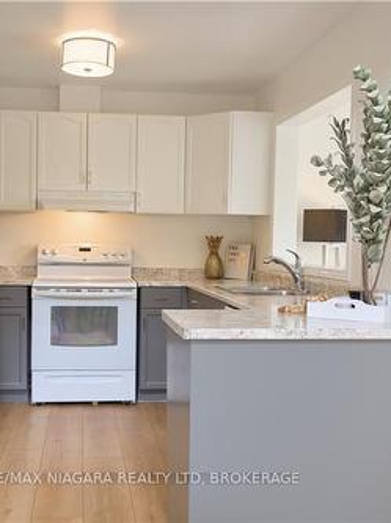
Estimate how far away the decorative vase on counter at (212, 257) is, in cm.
471.9
